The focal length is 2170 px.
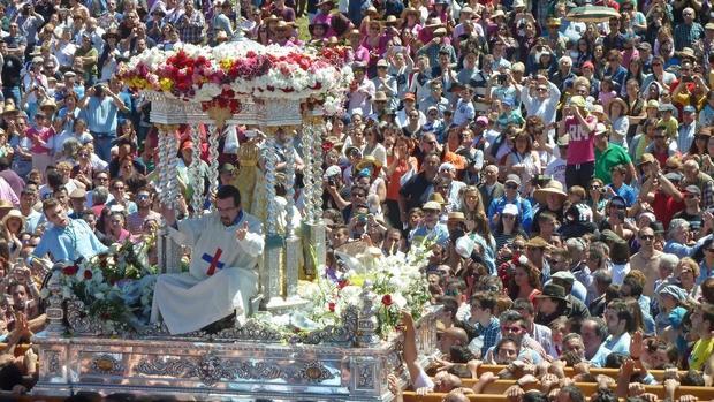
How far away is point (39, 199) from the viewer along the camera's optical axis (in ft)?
95.4

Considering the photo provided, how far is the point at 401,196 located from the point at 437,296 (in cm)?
615

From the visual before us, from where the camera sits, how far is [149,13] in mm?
39219

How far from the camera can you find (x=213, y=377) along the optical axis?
20.8m

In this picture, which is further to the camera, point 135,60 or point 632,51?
point 632,51

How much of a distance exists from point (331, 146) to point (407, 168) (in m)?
1.53

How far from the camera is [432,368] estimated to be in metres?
22.0

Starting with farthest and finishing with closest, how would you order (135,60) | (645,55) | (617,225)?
(645,55) > (617,225) > (135,60)

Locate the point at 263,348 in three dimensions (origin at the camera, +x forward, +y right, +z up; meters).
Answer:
(20.59, -0.89, -1.40)

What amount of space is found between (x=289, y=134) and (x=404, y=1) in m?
18.1

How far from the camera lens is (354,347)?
20.4 metres

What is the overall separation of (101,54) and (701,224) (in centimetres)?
1446

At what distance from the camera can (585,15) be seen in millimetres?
33438

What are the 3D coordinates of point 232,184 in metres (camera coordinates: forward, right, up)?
(21.80, -1.26, 0.16)

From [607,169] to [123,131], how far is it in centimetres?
758

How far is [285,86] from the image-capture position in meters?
20.7

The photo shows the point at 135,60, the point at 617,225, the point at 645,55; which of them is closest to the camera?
the point at 135,60

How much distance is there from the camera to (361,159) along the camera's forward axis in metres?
30.1

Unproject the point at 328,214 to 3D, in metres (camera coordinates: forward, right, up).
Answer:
(26.92, -0.35, -0.17)

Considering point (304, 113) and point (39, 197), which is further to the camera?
point (39, 197)

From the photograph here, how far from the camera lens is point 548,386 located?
20.0 meters

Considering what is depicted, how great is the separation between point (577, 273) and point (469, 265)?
1.36 m

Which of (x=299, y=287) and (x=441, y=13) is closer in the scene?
(x=299, y=287)
